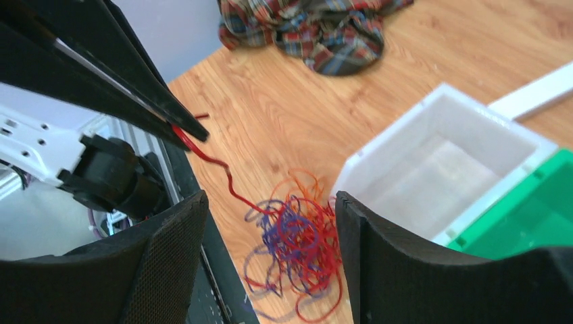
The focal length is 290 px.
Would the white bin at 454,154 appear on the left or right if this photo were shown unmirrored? Right
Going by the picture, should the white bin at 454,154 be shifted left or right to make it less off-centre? Left
